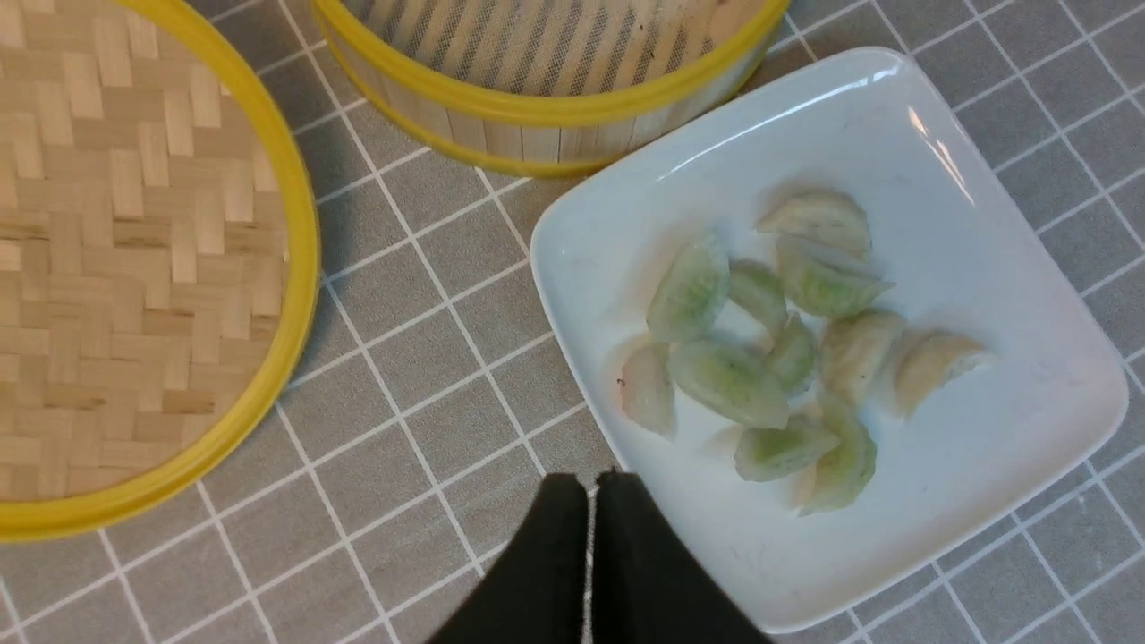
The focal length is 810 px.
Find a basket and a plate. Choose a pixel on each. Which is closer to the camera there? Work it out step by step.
Basket: pixel (526, 122), depth ≈ 36.1 cm
Plate: pixel (848, 128), depth ≈ 42.8 cm
Depths: 36.1 < 42.8
Answer: basket
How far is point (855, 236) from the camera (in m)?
0.402
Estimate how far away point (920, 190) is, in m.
0.427
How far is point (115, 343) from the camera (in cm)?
38.3
